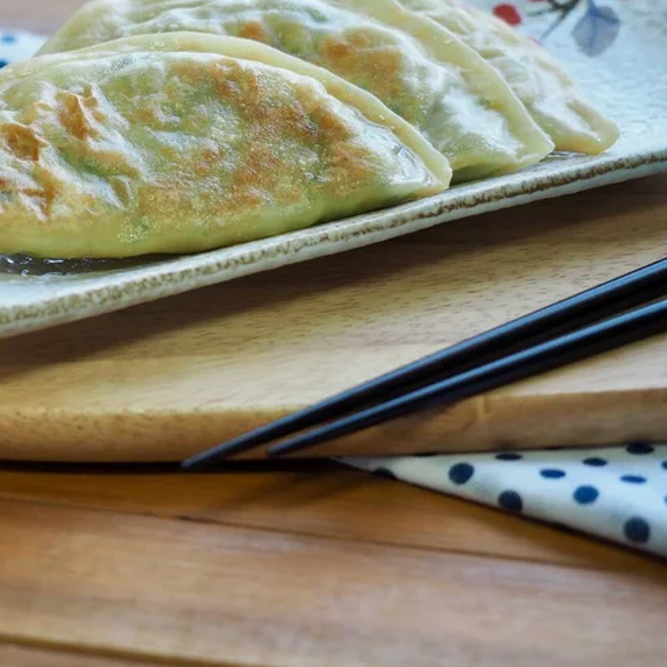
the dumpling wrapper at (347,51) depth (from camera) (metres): 0.38
